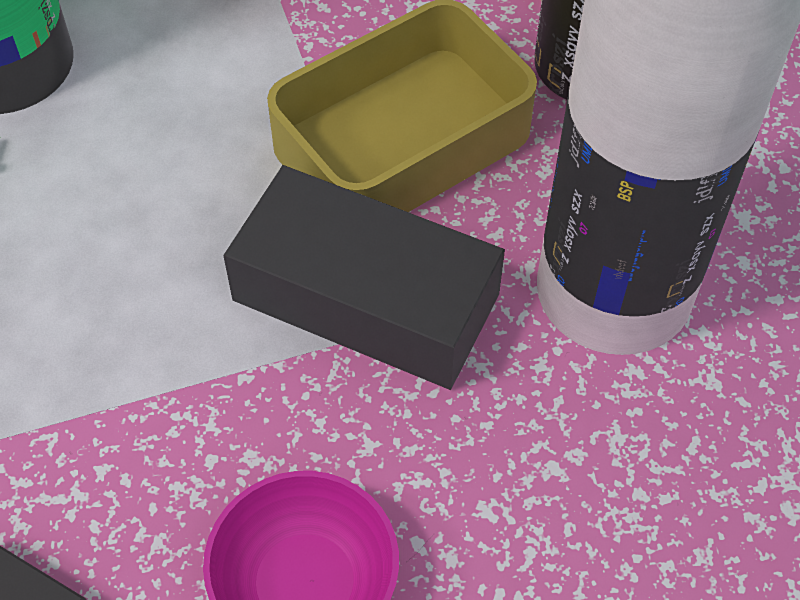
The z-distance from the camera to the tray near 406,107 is 78.0 cm.
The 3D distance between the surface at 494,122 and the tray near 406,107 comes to 7.5 cm.
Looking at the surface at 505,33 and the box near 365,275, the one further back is the surface at 505,33.
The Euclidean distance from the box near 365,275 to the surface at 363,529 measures 13.1 cm.
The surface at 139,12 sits 82.6 cm from the camera.
